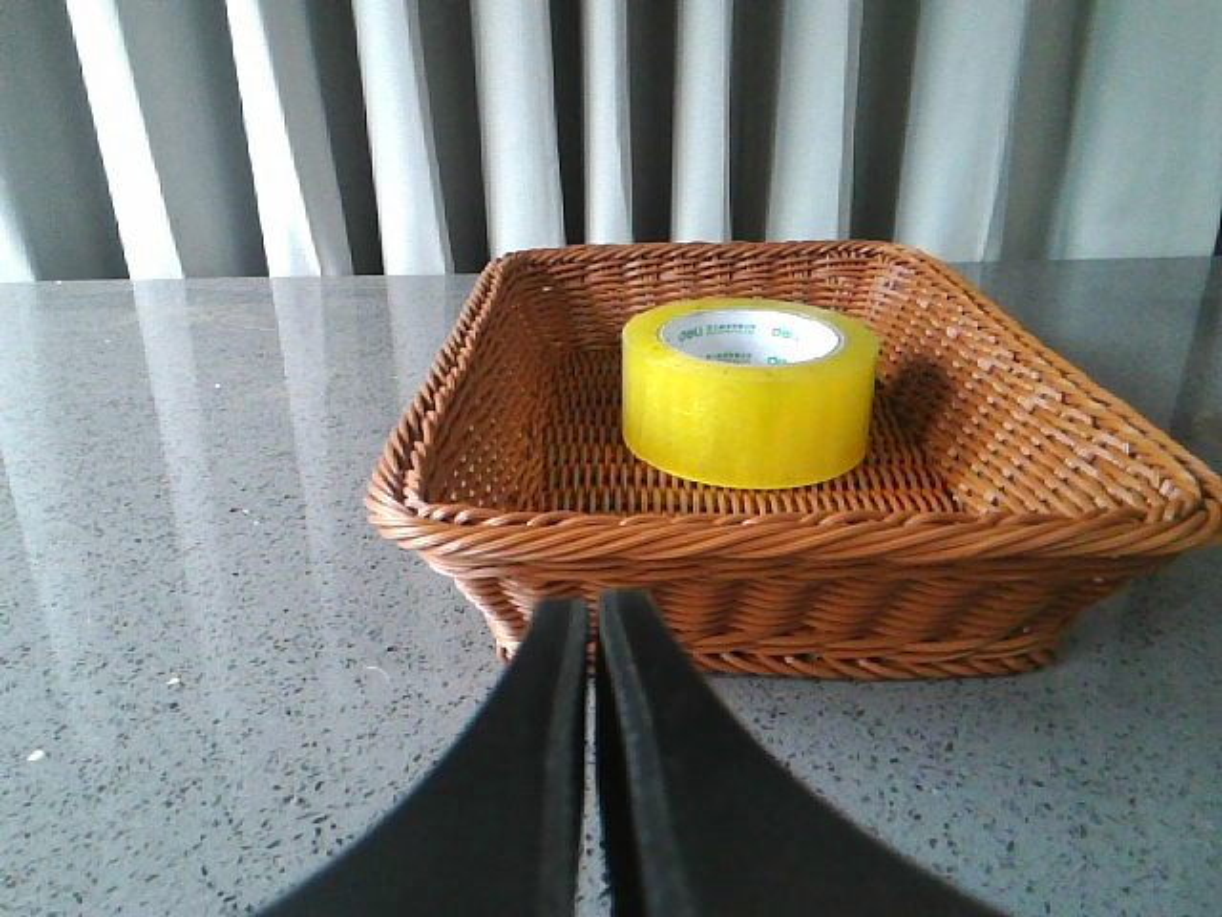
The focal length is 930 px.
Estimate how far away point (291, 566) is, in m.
0.362
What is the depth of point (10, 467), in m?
0.448
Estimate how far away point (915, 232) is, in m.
0.771
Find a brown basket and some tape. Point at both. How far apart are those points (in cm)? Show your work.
Brown basket: pixel (1012, 491), depth ≈ 34.3 cm
Tape: pixel (749, 392), depth ≈ 36.9 cm
Difference across the image ≈ 9.9 cm
Depth difference = 36.9 - 34.3 = 2.6 cm
Distance = √(difference across the image² + depth difference²) = √(9.9² + 2.6²) = 10.2 cm
